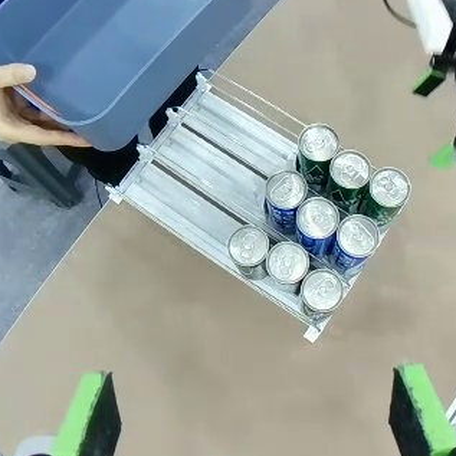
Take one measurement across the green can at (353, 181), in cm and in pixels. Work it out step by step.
Physical size ≈ 4.6 cm
Edge pixels: (330, 176), (367, 185)
Size in pixels = sqrt((367 - 330)^2 + (185 - 176)^2) = 38 px
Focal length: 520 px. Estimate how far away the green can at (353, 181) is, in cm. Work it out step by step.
Depth = focal length * physical size / size in pixels = 520 * 4.6 / 38 = 62.9 cm
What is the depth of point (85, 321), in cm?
74.2
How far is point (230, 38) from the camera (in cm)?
193.0
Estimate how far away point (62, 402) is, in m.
0.711
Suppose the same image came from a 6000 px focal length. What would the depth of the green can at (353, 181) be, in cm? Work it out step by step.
Depth = focal length * physical size / size in pixels = 6000 * 4.6 / 38 = 726.3 cm
